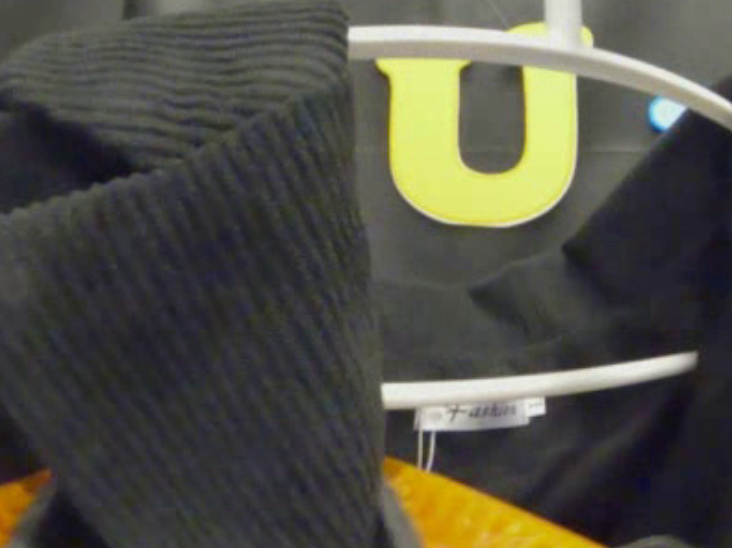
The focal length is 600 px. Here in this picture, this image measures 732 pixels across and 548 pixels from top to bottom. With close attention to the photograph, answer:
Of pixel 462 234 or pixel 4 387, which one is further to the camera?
pixel 462 234

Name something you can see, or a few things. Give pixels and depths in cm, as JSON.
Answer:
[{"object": "black garment", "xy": [206, 373], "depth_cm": 8.6}]

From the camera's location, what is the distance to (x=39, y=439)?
3.20 inches

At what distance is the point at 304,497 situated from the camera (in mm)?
93

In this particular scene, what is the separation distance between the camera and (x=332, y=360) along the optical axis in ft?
0.304

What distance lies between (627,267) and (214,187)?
7.15 inches

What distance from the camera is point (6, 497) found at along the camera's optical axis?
101 mm

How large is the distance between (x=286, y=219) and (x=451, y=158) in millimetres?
810

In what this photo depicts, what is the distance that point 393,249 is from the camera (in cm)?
89.2

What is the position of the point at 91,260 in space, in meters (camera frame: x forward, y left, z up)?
(0.076, 0.038, 0.001)

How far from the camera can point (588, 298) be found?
22.5 cm

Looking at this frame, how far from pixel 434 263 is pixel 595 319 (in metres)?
0.648

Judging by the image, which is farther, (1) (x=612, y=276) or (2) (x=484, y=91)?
(2) (x=484, y=91)

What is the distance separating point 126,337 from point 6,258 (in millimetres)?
22

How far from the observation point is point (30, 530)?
3.48 inches

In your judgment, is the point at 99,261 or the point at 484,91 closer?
the point at 99,261

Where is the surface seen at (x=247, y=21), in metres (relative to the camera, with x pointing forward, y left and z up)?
(0.095, 0.019, 0.051)

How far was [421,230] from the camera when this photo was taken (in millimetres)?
877
